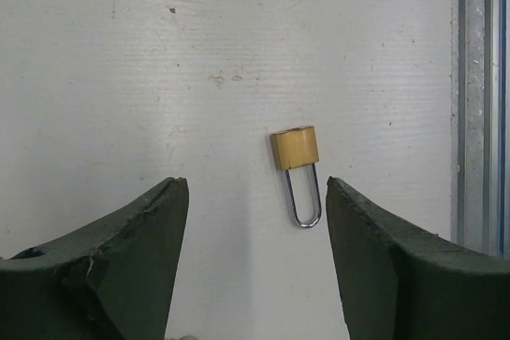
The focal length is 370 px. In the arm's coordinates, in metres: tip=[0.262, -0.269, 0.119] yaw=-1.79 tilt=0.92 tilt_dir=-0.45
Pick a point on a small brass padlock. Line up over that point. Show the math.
Small brass padlock: at (295, 145)
Going straight down, the gripper lands at: (212, 170)
Gap right in the image ≈ 0.056 m
Gap up in the image ≈ 0.017 m
Image right, in the arm's axes = (cos(yaw), sin(yaw)) = (cos(-1.79), sin(-1.79)) = (-0.217, -0.976)
Image up, in the arm's axes = (-sin(yaw), cos(yaw)) = (0.976, -0.217)
Move = gap right × image right + gap up × image up = 0.056 × (-0.217, -0.976) + 0.017 × (0.976, -0.217) = (0.004, -0.058) m
Target = tip + move = (0.262, -0.269) + (0.004, -0.058) = (0.266, -0.327) m
Length of the move = √(0.004² + (-0.058)²) = 0.058 m
Lined up to begin with (within 0.02 m)? 0.058 ≥ 0.02, so no
